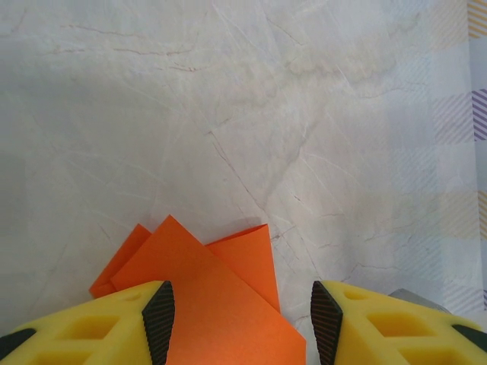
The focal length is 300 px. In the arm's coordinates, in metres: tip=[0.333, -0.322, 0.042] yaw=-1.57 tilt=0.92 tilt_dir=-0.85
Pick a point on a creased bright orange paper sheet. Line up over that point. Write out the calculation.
Creased bright orange paper sheet: at (225, 323)
Going straight down, the gripper lands at: (201, 285)
Gap right in the picture ~ 0.013 m
Gap up in the picture ~ -0.017 m
Picture right, in the arm's axes = (cos(yaw), sin(yaw)) = (cos(-1.57), sin(-1.57)) = (0.001, -1.000)
Picture up, in the arm's axes = (-sin(yaw), cos(yaw)) = (1.000, 0.001)
Move = gap right * picture right + gap up * picture up = 0.013 * (0.001, -1.000) + (-0.017) * (1.000, 0.001) = (-0.017, -0.013) m
Goal = tip + move = (0.333, -0.322) + (-0.017, -0.013) = (0.316, -0.335) m
Length of the move = sqrt((-0.017)**2 + (-0.013)**2) = 0.021 m
Lined up already (within 0.02 m)? 0.021 >= 0.02, so no
